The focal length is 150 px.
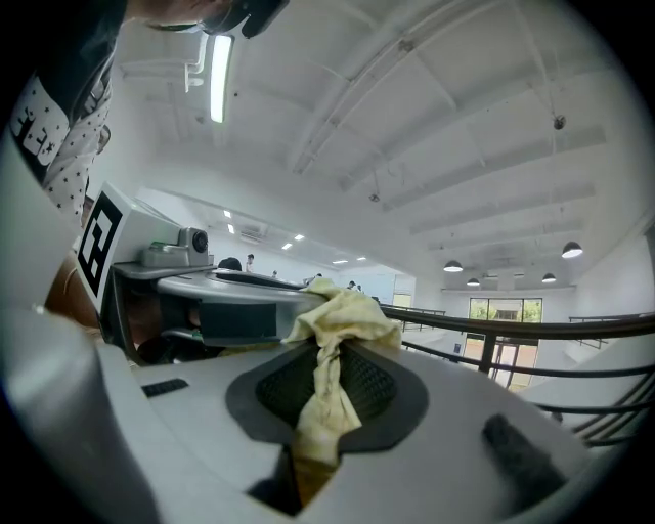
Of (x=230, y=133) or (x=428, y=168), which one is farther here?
(x=428, y=168)

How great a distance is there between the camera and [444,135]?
1773mm

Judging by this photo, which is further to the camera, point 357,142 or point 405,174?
point 405,174

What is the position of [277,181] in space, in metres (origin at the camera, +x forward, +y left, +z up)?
(2.915, 1.104, 1.652)

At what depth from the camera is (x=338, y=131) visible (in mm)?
2150

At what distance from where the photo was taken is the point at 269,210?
112.53 inches

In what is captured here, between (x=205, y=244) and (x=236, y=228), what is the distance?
19.164 ft

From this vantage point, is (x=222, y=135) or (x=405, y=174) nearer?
(x=222, y=135)

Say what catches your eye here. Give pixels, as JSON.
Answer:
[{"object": "cloth", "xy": [345, 316]}]

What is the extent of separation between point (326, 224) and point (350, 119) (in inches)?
85.39

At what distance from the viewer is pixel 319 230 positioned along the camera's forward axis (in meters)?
3.444

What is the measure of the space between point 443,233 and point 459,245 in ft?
2.357

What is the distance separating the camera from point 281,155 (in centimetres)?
268.9

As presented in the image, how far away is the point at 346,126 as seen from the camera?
6.705ft

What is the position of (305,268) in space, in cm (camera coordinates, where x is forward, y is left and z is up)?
(610.6, 101.6, -31.3)

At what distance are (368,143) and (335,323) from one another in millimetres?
3156

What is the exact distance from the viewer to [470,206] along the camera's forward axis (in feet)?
10.039

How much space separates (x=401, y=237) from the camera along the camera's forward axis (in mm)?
4864
